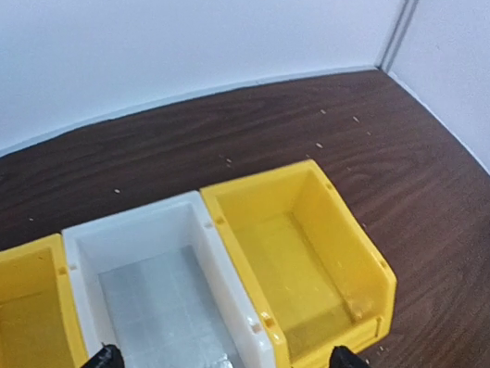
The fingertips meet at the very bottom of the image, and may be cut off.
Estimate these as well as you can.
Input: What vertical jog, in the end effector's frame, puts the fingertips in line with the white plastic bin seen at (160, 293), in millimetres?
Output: 110 mm down.
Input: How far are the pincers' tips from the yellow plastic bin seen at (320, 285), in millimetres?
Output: About 233 mm.
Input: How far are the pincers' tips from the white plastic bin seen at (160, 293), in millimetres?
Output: About 206 mm.
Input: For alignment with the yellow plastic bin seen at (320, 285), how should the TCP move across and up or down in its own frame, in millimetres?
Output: 98 mm right and 115 mm down.
